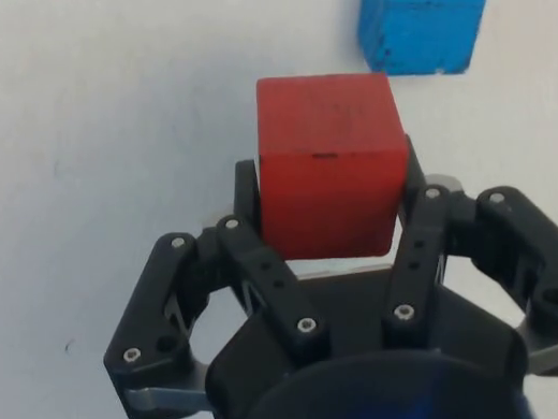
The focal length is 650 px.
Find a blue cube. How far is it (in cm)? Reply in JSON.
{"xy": [420, 34], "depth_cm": 32.3}
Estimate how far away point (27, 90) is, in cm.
38.6
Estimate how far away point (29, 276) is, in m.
0.483
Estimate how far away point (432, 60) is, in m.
0.333
